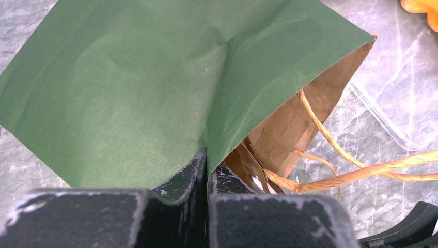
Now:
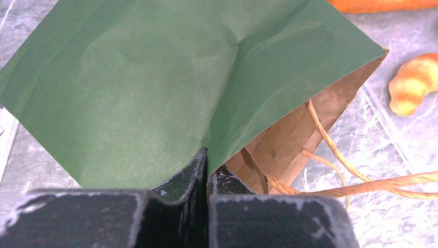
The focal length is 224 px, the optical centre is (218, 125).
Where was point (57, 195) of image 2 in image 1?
on the gripper
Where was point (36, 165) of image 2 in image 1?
[20, 184]
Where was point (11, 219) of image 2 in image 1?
on the gripper
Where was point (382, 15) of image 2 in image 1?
out of view
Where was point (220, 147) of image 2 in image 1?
moved
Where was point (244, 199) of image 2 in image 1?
on the gripper
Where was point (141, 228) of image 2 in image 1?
on the gripper
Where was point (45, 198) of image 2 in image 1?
on the gripper
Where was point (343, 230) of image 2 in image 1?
on the gripper
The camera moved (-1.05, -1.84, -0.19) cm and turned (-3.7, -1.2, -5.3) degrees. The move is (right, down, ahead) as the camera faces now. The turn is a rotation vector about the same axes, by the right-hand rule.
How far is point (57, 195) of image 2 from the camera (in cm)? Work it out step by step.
Same point in image 1: it moves with the camera, so can't triangulate
Estimated depth ≈ 3.5 cm
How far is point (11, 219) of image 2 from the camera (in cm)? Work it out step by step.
Same point in image 1: it moves with the camera, so can't triangulate
Estimated depth ≈ 3.2 cm
